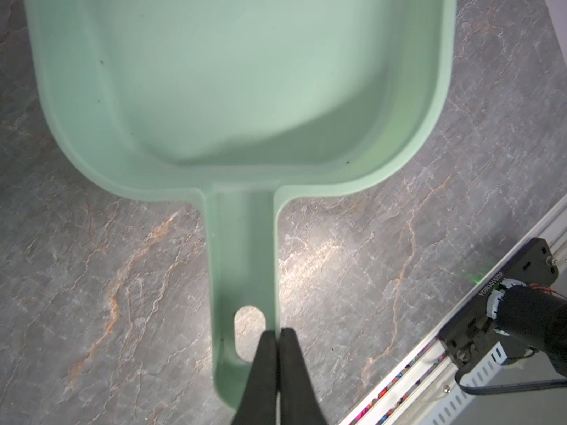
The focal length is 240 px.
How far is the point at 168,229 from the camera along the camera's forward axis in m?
0.222

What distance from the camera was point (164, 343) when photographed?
0.232 m

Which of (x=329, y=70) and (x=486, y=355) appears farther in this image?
(x=486, y=355)

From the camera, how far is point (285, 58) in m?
0.118

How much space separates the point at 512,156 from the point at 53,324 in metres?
0.544

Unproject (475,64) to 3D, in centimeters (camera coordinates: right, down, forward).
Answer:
(23.0, -16.6, 29.6)

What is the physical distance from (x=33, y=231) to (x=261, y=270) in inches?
9.02

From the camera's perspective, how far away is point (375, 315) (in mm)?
294

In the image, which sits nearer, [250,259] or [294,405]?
[294,405]

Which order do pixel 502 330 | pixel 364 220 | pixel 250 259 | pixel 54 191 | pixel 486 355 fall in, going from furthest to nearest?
1. pixel 486 355
2. pixel 502 330
3. pixel 364 220
4. pixel 54 191
5. pixel 250 259

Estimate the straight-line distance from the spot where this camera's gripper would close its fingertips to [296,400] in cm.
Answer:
3.5

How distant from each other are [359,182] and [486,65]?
349mm

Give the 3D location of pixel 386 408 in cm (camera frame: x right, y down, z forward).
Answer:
(13.3, 23.8, 32.0)

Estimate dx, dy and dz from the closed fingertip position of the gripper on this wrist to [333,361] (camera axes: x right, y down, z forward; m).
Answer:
(0.063, 0.114, 0.191)

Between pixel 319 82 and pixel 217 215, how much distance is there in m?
0.080

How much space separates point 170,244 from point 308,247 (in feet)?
0.459

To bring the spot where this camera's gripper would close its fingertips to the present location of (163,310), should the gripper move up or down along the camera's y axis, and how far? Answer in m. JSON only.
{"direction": "down", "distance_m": 0.039}

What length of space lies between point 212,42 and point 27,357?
0.287 m

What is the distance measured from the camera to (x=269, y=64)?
4.67 inches

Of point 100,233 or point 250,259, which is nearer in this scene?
point 250,259

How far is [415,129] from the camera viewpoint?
0.289 feet

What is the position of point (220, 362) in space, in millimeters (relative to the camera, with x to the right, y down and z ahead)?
(-25, 55, 93)

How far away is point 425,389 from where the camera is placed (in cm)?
33.2

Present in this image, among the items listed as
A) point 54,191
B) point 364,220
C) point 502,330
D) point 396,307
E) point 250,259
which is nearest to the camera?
point 250,259

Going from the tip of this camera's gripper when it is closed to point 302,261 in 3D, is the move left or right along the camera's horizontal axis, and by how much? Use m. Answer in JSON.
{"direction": "right", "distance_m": 0.025}

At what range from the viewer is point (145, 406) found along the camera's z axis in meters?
0.233

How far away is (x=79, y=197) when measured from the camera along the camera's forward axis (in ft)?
0.654
